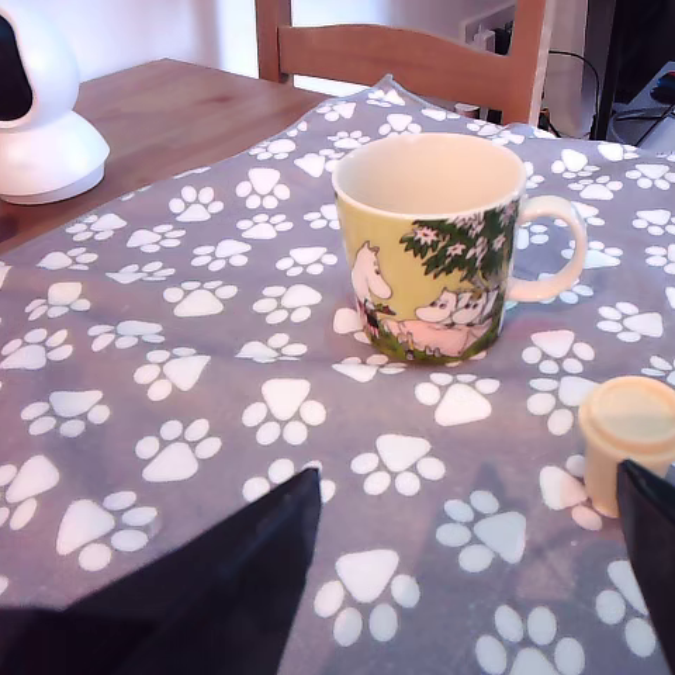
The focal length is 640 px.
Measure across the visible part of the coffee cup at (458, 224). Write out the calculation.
Physical span ≈ 10.3 cm
Edge pixels: (440, 132), (484, 347)
Span in pixels = √((484 - 440)² + (347 - 132)²) = 219 px
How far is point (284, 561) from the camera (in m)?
0.112
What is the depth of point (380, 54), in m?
0.644
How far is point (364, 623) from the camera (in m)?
0.197
